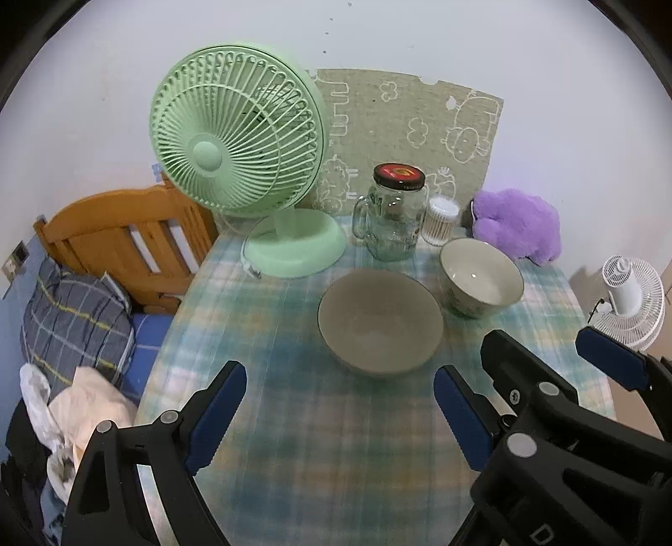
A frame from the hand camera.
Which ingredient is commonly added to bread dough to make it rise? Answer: Yeast
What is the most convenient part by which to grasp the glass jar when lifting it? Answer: Its side handle
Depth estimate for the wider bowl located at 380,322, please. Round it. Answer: 30 cm.
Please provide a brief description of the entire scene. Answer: A table covered with a plaid cloth holds a green fan, a glass jar, a small white-topped container, two pale bowls and a fluffy purple object. A wooden bed frame with bedding stands to the left, and a white fan is visible to the right. Dark gripper fingers extend into the view from the lower edge.
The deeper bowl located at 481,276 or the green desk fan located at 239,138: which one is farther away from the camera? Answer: The deeper bowl.
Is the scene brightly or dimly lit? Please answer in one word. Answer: Brightly
